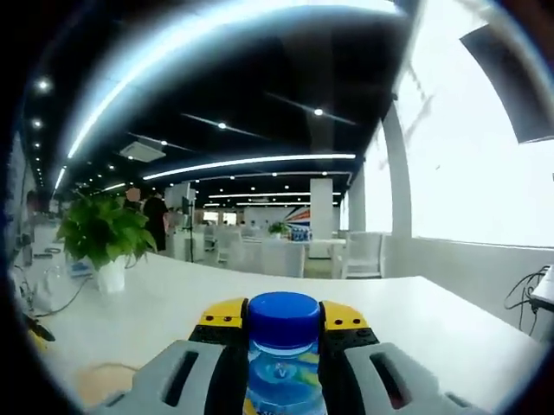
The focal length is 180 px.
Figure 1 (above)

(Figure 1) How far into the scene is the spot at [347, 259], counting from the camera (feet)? The depth is 6.2 feet.
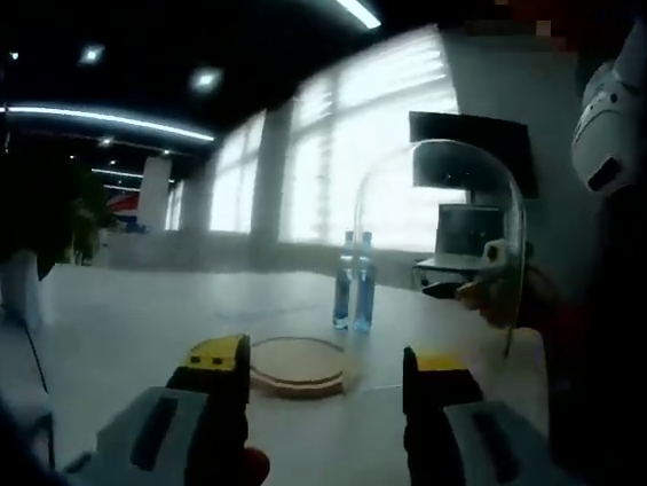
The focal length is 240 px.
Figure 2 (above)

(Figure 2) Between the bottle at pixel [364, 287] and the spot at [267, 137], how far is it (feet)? It's about 9.9 feet.
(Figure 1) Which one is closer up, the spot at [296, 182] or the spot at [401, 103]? the spot at [401, 103]
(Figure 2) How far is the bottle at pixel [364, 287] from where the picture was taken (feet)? Close to 1.6 feet.
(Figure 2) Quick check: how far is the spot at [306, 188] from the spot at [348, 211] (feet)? I'd say 2.0 feet.
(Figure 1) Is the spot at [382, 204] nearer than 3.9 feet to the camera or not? No
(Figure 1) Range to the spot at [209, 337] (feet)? About 0.2 feet.
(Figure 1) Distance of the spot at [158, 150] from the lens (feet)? About 9.9 feet from the camera.
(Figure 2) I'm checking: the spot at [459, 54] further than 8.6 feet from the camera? No
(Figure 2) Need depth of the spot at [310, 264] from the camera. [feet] Around 7.1 feet.
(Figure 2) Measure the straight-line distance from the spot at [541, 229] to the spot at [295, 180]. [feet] Approximately 7.1 feet.
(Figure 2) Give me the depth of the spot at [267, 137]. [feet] Depth: 9.7 feet.
